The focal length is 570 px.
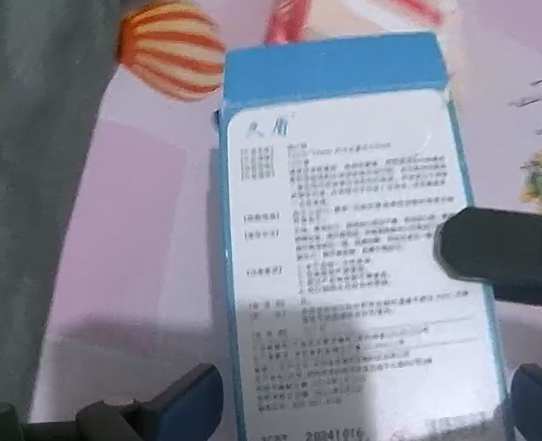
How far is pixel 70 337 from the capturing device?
0.206m

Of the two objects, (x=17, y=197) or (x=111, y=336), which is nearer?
(x=17, y=197)

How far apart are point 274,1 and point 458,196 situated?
7.78 inches

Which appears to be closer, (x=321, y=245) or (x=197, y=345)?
(x=321, y=245)

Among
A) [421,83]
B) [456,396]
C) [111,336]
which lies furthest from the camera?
[111,336]

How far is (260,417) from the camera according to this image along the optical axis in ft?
0.448

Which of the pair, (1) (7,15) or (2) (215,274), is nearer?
(1) (7,15)

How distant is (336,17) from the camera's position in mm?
273

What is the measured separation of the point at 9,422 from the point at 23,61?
150 millimetres

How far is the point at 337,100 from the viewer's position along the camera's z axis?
0.529 feet

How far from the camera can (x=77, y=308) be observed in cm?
21.2

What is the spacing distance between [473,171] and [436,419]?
0.247 meters

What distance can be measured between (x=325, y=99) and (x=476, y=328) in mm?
77

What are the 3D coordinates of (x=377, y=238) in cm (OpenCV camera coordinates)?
(2.8, 0.5, 14.8)

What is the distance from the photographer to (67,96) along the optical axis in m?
0.216

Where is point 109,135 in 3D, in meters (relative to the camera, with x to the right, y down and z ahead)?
(-0.072, -0.037, 0.243)

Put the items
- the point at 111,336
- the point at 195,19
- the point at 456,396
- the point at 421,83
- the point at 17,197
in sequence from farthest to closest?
the point at 195,19 > the point at 111,336 > the point at 17,197 > the point at 421,83 > the point at 456,396

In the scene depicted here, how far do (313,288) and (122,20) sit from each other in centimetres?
18.5

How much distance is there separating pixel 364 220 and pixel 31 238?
4.87 inches

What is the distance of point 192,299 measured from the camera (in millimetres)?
239

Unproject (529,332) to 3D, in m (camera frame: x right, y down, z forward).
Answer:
(0.157, 0.068, 0.315)

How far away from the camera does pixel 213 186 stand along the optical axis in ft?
0.869

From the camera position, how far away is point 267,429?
0.135m
